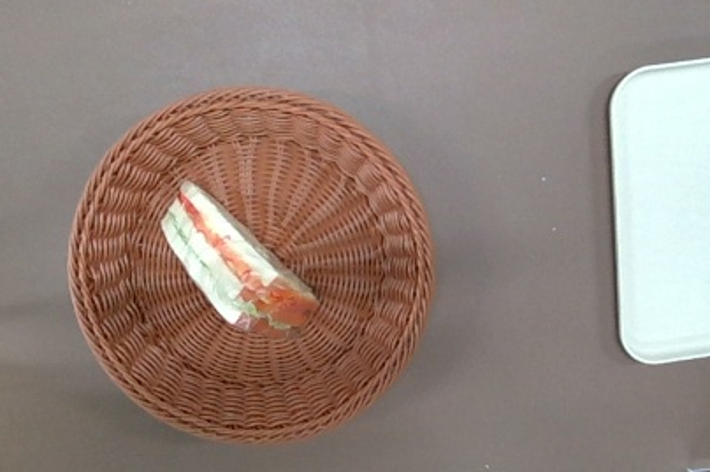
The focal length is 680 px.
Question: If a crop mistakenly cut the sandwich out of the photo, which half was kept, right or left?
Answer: Right

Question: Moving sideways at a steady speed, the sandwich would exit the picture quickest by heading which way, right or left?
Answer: Left

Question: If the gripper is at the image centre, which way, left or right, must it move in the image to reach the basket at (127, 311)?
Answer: Left

